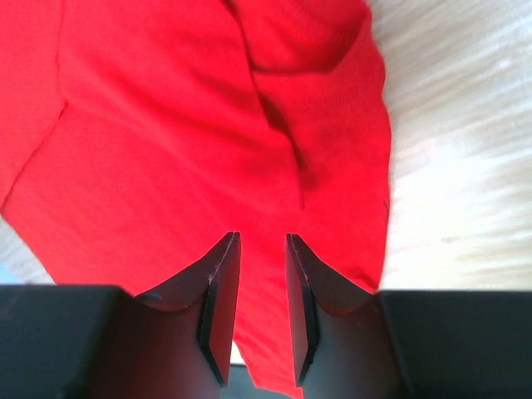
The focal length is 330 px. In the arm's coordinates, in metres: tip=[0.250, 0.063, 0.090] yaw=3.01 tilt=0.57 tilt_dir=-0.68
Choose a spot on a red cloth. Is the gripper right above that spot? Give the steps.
Red cloth: pixel (167, 125)
Where the gripper would land: (320, 170)
Error right in the picture ~ -0.109 m
Error up in the picture ~ 0.014 m
Picture right, in the arm's axes = (cos(yaw), sin(yaw)) = (cos(3.01), sin(3.01)) = (-0.991, 0.131)
Picture up, in the arm's axes = (-sin(yaw), cos(yaw)) = (-0.131, -0.991)
Move = error right * picture right + error up * picture up = -0.109 * (-0.991, 0.131) + 0.014 * (-0.131, -0.991) = (0.106, -0.028) m
Goal = tip + move = (0.250, 0.063) + (0.106, -0.028) = (0.356, 0.035) m
Length of the move = sqrt(0.106**2 + (-0.028)**2) = 0.110 m
Lined up (within 0.02 m)? 0.110 >= 0.02, so no
